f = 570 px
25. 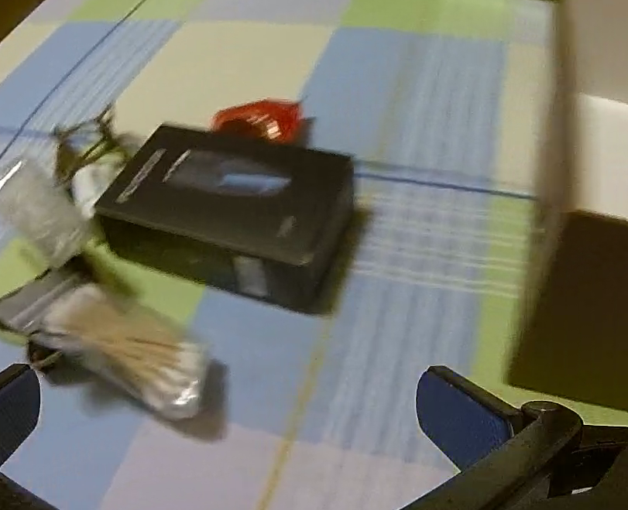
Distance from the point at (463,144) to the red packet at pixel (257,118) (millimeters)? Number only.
135
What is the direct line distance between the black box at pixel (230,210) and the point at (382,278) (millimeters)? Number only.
88
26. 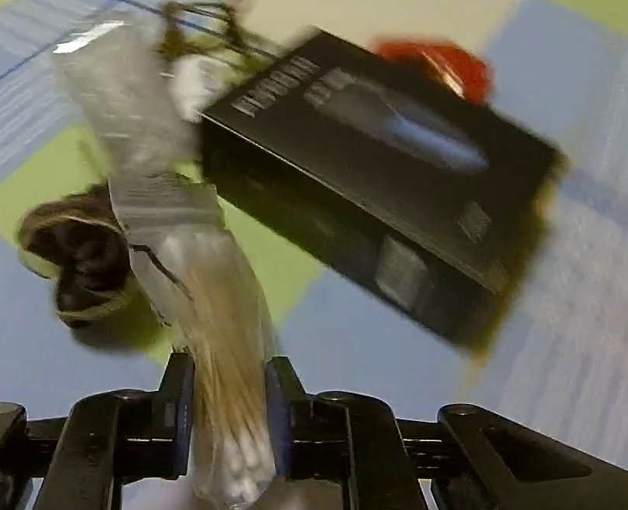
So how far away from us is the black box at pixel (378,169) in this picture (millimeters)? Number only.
193
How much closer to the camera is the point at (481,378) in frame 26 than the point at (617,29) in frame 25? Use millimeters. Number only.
139
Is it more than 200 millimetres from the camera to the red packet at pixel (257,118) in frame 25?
Yes.
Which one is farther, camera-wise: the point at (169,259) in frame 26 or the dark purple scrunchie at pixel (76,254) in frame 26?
dark purple scrunchie at pixel (76,254) in frame 26
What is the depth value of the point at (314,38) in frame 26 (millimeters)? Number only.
239
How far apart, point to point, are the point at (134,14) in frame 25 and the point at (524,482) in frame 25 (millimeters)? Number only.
563
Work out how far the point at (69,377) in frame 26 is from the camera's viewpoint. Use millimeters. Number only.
184
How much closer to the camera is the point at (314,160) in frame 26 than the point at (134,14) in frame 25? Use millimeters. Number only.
327
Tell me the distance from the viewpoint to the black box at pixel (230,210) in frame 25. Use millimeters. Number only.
288
